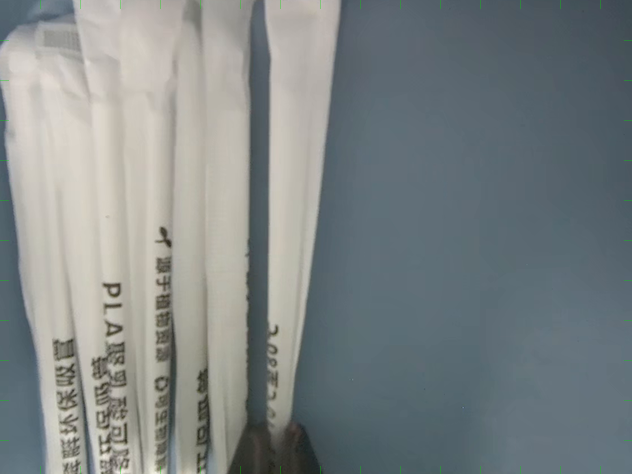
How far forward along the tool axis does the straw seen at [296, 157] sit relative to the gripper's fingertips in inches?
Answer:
0.7 inches.
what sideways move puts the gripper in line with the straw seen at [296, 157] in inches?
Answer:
0.2 inches to the right.
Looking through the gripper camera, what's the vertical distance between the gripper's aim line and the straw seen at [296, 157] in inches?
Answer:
2.5 inches up.
